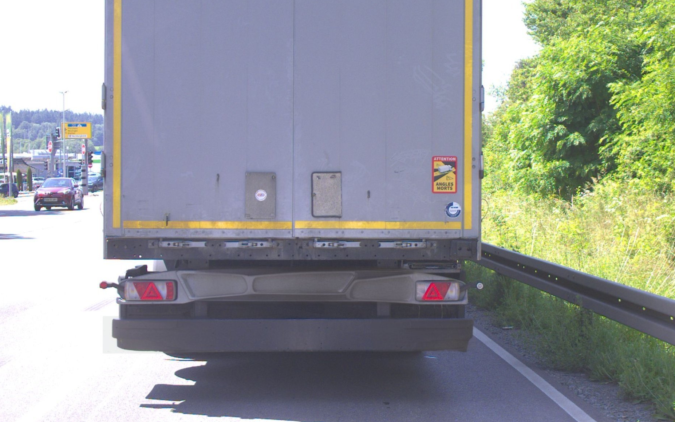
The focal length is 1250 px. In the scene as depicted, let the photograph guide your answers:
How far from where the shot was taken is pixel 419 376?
1007 cm

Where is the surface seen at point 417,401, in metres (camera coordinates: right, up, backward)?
(0.55, -1.32, -8.69)

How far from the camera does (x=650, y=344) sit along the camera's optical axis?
887 cm

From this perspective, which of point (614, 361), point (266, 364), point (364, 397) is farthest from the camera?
point (266, 364)

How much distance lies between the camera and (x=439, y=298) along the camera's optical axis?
850cm

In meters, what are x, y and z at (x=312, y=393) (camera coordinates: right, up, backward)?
(-0.18, -1.32, -9.10)

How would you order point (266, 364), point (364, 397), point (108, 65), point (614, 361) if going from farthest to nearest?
point (266, 364)
point (614, 361)
point (364, 397)
point (108, 65)

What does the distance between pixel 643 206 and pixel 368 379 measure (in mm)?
14572

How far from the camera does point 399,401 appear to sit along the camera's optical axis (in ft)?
28.5

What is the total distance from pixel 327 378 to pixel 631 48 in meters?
21.1

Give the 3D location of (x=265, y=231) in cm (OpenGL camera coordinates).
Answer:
(-48, -13, -834)

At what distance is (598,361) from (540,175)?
19118 mm

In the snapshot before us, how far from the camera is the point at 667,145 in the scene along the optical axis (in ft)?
83.9

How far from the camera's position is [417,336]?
8.45 m

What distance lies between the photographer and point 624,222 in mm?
22096

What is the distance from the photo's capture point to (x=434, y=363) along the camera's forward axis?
10662mm

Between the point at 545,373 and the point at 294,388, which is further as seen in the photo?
the point at 545,373

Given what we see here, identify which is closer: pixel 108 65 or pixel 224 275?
pixel 108 65

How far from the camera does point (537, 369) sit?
10371 mm

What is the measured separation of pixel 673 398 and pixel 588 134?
20.9 m

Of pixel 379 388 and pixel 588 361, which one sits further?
pixel 588 361

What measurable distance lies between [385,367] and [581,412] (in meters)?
2.31

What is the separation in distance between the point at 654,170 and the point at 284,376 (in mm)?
16646
